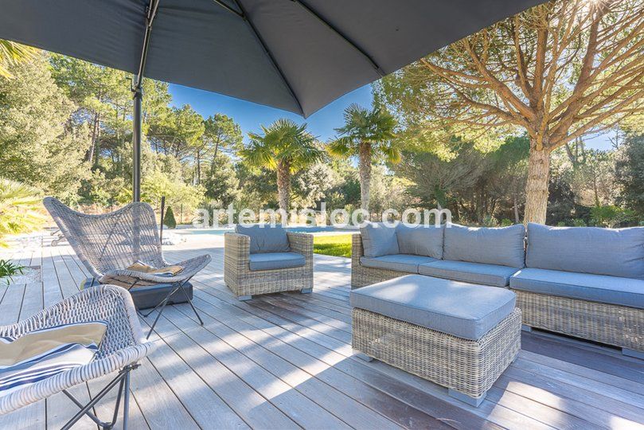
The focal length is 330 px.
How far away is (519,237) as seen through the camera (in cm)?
302

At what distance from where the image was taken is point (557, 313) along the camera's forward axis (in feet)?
7.85

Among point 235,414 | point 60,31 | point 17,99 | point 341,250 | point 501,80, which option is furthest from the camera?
point 17,99

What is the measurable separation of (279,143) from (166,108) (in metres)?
13.6

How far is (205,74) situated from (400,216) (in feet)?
45.7

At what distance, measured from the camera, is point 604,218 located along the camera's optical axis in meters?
11.1

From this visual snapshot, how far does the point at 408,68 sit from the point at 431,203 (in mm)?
9950

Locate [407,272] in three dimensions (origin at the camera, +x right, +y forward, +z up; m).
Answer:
(0.85, 3.25, -0.58)

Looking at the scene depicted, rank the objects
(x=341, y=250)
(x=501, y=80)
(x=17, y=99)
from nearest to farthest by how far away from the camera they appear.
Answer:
1. (x=501, y=80)
2. (x=341, y=250)
3. (x=17, y=99)

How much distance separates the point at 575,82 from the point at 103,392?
8.03 meters

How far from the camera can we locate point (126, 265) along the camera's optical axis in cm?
283

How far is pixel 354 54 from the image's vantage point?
2.01m

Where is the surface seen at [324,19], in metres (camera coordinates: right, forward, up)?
(0.01, 1.87, 1.12)

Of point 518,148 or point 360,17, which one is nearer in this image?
point 360,17

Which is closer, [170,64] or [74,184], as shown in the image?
[170,64]

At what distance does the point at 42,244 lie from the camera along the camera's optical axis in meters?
7.65

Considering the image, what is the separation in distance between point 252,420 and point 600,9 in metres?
6.36

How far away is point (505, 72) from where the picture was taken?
18.5 ft

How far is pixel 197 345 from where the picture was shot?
2.28 metres

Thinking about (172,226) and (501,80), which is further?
(172,226)

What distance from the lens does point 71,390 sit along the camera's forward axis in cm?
173

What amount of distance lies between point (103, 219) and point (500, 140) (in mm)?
7813

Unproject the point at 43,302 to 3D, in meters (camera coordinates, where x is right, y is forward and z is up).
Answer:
(-2.74, 3.19, -0.86)
